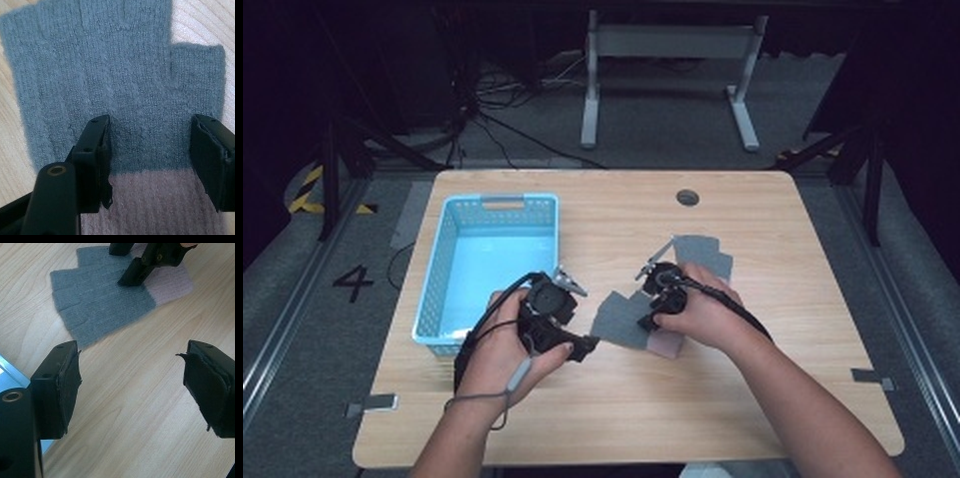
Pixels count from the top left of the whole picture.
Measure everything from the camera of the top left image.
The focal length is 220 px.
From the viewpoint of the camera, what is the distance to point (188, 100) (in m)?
0.094

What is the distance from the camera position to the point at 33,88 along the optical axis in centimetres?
11.9

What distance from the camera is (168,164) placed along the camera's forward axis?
111 mm

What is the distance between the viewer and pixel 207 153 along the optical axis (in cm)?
7.6

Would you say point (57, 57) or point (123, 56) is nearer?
point (123, 56)

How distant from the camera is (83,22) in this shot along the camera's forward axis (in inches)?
4.48

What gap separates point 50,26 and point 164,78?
0.068 metres

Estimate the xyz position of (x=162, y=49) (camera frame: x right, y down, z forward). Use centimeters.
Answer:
(2.0, -3.0, 9.6)

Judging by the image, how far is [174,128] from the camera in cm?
9.9

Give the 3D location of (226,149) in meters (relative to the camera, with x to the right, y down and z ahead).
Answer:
(0.034, 0.010, 0.066)

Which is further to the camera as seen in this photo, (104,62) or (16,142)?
(16,142)

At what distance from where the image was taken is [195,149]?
0.285 ft

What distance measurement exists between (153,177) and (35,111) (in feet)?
0.235

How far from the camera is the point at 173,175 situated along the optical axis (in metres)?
0.111

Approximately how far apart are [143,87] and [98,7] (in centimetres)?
5.3

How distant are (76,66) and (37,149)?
5.0cm
